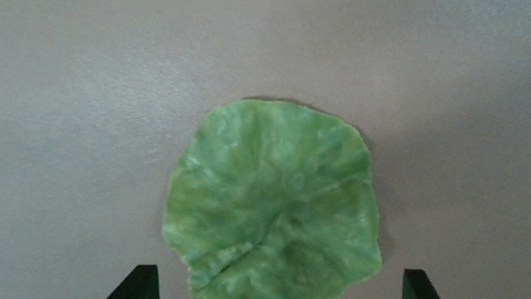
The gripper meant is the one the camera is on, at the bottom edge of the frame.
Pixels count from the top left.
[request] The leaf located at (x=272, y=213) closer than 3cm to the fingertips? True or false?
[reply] False.
